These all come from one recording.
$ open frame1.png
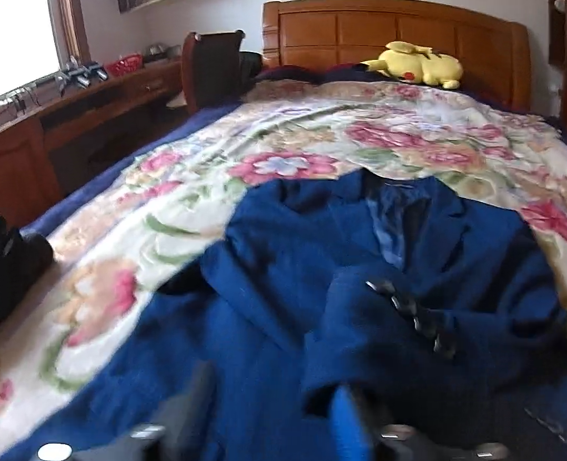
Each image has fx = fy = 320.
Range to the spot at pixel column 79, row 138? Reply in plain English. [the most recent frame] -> It's roughly 1.23m from the lens.
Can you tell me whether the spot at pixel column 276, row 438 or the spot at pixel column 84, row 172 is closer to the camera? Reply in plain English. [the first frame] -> Should be the spot at pixel column 276, row 438.
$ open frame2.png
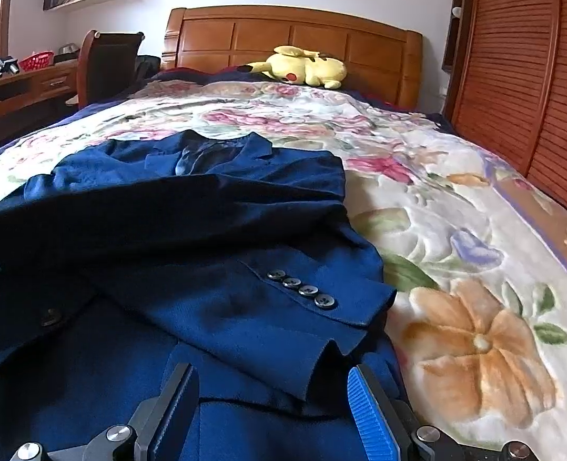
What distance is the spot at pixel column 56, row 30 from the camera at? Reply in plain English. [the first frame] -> Approximately 1.25m.
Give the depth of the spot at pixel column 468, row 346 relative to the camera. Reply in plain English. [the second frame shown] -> Its depth is about 0.21m.
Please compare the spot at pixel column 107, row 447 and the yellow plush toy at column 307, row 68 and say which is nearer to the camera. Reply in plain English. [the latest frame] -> The spot at pixel column 107, row 447 is nearer.
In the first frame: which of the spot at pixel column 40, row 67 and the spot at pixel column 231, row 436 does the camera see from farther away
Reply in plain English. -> I'd go with the spot at pixel column 40, row 67.
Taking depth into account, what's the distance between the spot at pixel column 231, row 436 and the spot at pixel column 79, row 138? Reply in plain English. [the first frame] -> The distance is about 1.45m.
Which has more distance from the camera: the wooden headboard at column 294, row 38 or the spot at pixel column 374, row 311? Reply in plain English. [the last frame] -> It's the wooden headboard at column 294, row 38.
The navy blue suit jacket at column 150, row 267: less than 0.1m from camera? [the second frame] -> no
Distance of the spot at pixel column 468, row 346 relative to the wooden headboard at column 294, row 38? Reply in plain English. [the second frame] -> Around 1.83m.
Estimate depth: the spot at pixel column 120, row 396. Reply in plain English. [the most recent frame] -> I'd say 0.14m.
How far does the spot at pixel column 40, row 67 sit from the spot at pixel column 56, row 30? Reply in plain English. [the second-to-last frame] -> 0.23m
